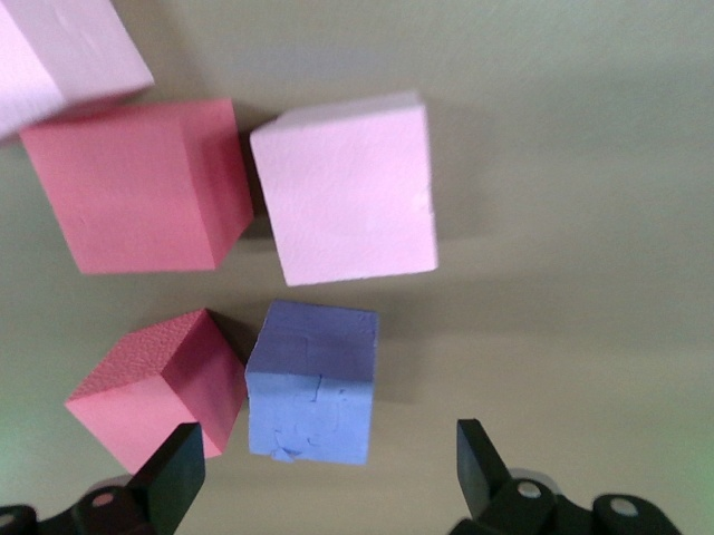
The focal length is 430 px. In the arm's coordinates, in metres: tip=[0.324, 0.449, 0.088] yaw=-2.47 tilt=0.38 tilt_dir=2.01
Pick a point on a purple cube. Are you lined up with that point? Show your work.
Purple cube: pixel (310, 382)
Going straight down, the gripper lands at: (353, 298)
Error right in the image ≈ -0.014 m
Error up in the image ≈ -0.010 m
Image right, in the arm's axes = (cos(yaw), sin(yaw)) = (cos(-2.47), sin(-2.47)) = (-0.783, -0.622)
Image up, in the arm's axes = (-sin(yaw), cos(yaw)) = (0.622, -0.783)
Move = error right × image right + error up × image up = -0.014 × (-0.783, -0.622) + (-0.010) × (0.622, -0.783) = (0.005, 0.017) m
Goal = tip + move = (0.324, 0.449) + (0.005, 0.017) = (0.329, 0.466) m
Distance to move = √(0.005² + 0.017²) = 0.018 m
Lined up (within 0.02 m)? 0.018 < 0.02, so yes
